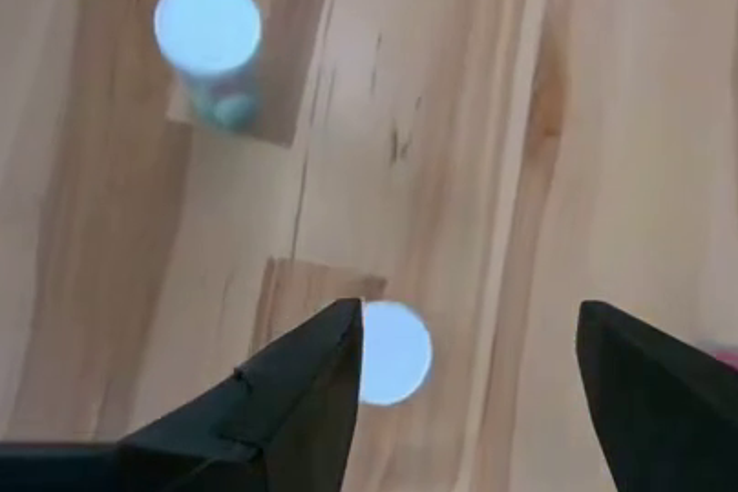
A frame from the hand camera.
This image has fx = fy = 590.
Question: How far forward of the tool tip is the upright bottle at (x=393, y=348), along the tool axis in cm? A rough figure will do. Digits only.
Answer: 4

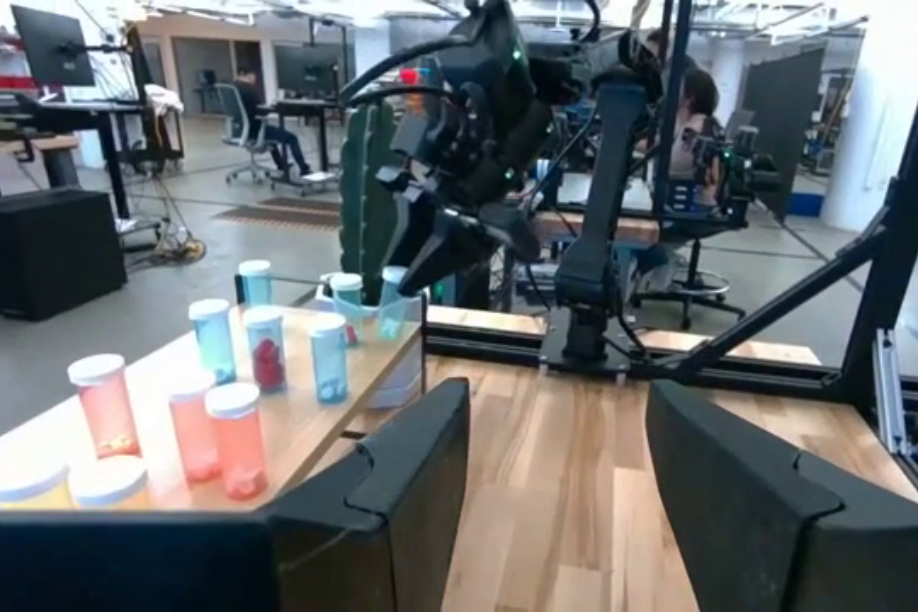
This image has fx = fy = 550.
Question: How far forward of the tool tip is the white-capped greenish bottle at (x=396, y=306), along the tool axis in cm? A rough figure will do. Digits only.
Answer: 38

